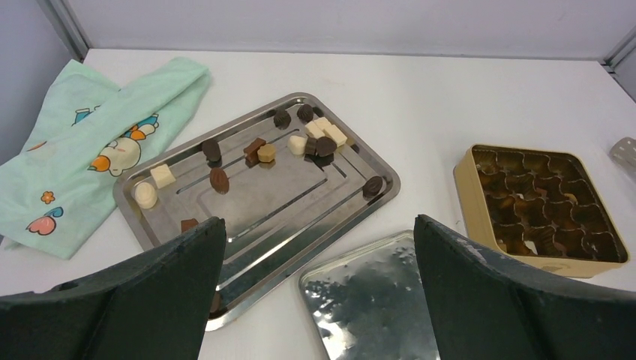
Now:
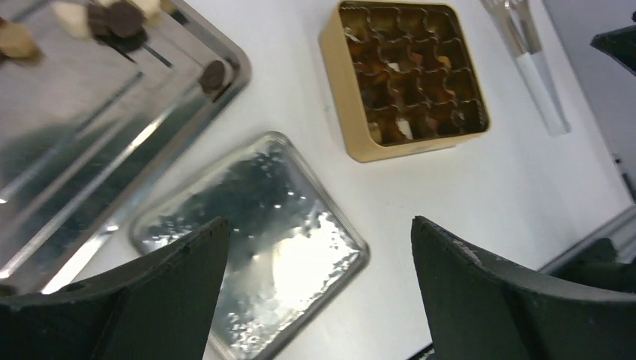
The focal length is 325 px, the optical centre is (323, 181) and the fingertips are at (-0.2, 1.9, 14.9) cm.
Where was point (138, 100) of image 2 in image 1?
[321, 195]
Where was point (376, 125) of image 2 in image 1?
[501, 241]
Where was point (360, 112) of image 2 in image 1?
[487, 224]
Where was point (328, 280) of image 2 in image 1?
out of view
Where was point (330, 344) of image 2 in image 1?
out of view
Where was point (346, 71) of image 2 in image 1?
[476, 193]
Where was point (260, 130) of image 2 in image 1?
[401, 229]
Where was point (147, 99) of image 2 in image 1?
[327, 195]
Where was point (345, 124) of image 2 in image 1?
[473, 235]
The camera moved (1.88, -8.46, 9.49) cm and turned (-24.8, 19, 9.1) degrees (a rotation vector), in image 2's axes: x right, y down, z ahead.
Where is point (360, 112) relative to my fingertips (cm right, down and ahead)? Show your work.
Match in image 1: (487, 224)
Lens distortion: small
Without the rotation = (487, 224) rotated by (24.8, -19, -9.1) degrees = (364, 65)
Disparity in y = 65 - 112 = -47 px
Pixels from centre = 65 - 181 = -116 px
Depth = (focal length * move down - pixels from centre * move ahead) / disparity = (325 * (-8.46) - (-116) * 9.49) / (-47) = (-2749.5 - (-1100.84)) / (-47) = -1648.66 / (-47) = 35.1 cm
Right of the camera = (x - centre x) * depth / focal length = (360 - 323) * 35.1 / 325 = 4.0 cm
Down from the camera = (y - centre y) * depth / focal length = (112 - 181) * 35.1 / 325 = -7.5 cm
Offset = (right, down, depth) - fingertips = (4.0, -7.5, 35.1) - (-0.2, 1.9, 14.9) = (4.2, -9.4, 20.2) cm
Is that point where the fingertips would close? no
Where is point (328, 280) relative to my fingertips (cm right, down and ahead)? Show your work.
Match in image 1: out of view, so can't triangulate
Depth: about 35.3 cm
Right of the camera: about 0.5 cm
Down from the camera: about 10.9 cm
Offset = (right, down, depth) - fingertips = (0.5, 10.9, 35.3) - (-0.2, 1.9, 14.9) = (0.7, 9.0, 20.4) cm
Is that point where the fingertips would close? no
